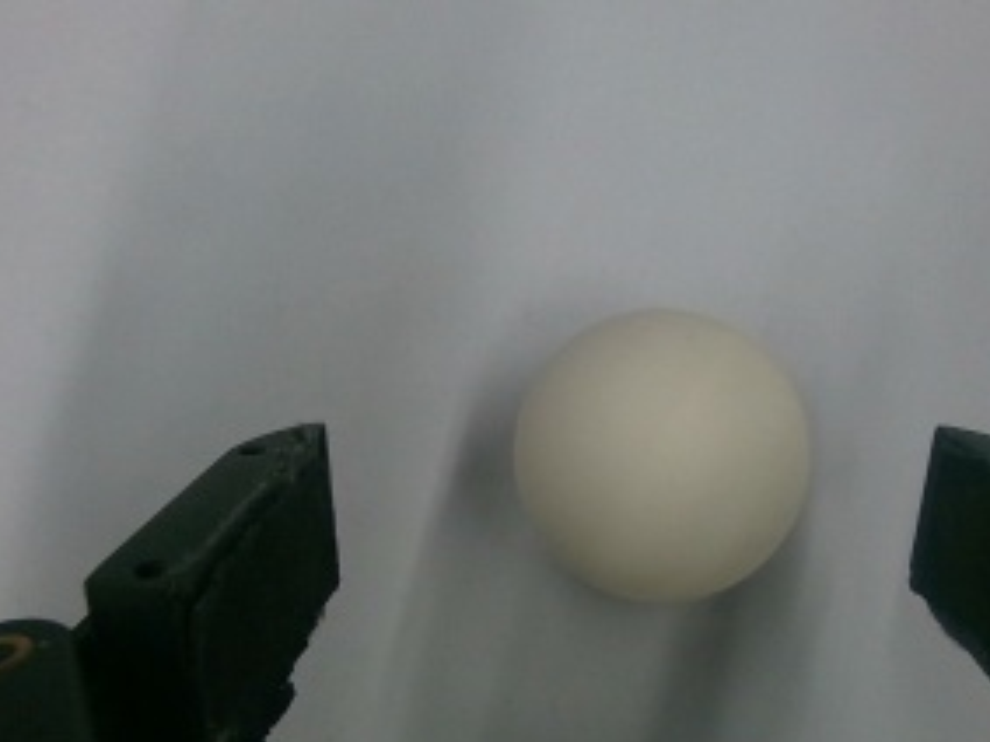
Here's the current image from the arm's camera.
Measure the width of the cream ping-pong ball at <662, 456> from the image.
(1) 10.9 cm
(2) 2.2 cm
(3) 6.4 cm
(4) 3.7 cm
4
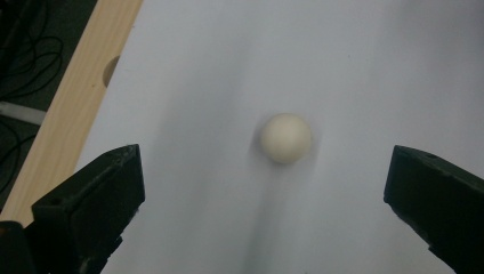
Measure the width of the ball at <287, 138> from the image.
(1) 3.9 cm
(2) 6.6 cm
1
